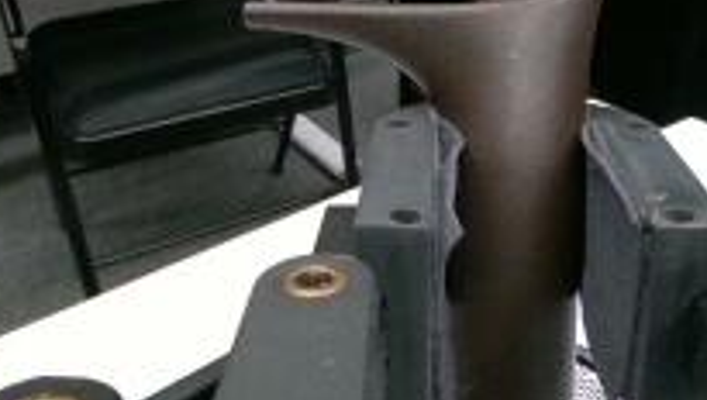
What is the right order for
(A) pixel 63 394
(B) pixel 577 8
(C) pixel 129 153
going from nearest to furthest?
(A) pixel 63 394 → (B) pixel 577 8 → (C) pixel 129 153

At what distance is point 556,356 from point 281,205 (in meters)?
1.447

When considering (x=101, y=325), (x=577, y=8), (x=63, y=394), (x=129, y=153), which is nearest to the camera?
(x=63, y=394)

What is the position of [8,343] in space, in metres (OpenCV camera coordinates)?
(-0.169, 0.071, 0.402)

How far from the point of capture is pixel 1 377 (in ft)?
1.254

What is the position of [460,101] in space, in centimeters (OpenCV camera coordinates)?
(1.4, -1.3, 9.7)

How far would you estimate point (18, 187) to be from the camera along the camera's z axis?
1.652 metres

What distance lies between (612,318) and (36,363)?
35.7 centimetres

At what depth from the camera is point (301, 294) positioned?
7.3 centimetres

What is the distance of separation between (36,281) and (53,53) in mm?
459

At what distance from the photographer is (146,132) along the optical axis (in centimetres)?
102.5

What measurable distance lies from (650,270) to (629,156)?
0.019 meters

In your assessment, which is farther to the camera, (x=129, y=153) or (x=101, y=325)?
(x=129, y=153)

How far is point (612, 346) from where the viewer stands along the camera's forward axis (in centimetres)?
8.6

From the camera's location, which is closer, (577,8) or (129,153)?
(577,8)

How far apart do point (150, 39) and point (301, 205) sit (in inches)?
19.07

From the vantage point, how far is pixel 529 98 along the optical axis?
0.311 feet

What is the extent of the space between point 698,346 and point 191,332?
1.140 feet

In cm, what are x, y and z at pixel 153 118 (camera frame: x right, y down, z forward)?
(-25.7, -10.8, 102.6)

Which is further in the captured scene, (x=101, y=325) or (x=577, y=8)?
(x=101, y=325)

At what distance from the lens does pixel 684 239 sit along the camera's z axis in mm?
74

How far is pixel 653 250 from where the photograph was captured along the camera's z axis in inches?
2.94

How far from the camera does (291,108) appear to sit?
1.087 m
